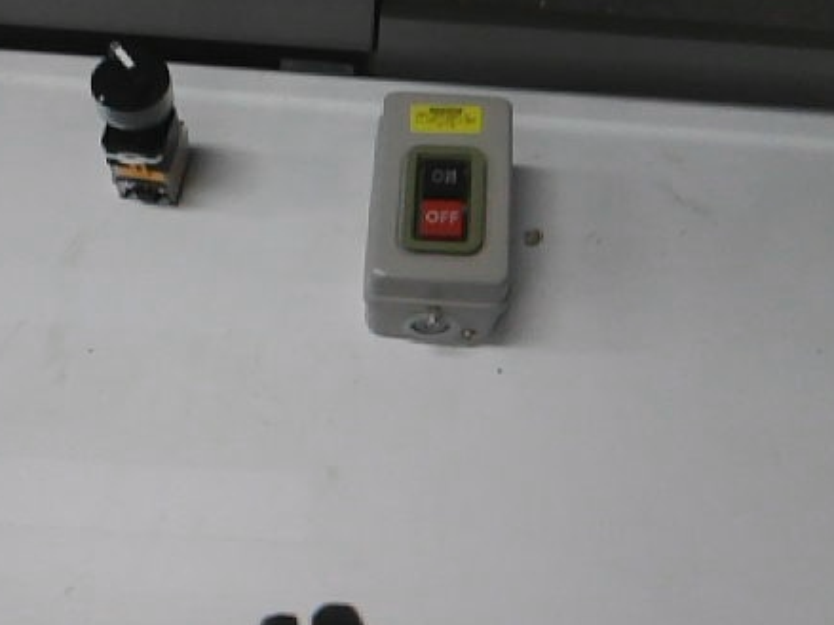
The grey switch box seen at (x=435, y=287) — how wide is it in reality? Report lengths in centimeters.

Approx. 6 cm

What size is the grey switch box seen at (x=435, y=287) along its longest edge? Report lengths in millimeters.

Approx. 108 mm

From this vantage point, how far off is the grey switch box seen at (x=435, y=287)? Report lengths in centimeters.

Approx. 38 cm

